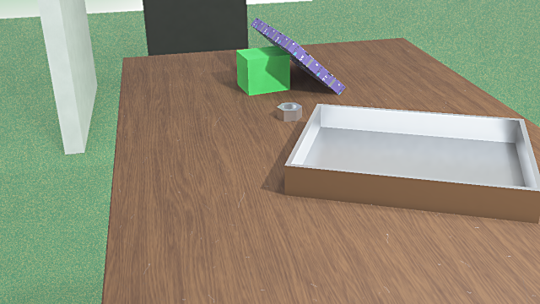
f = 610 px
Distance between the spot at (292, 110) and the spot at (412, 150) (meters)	0.190 m
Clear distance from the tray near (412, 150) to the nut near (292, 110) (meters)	0.039 m
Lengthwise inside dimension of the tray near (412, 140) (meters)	0.254 m
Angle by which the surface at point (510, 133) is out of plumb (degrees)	0°
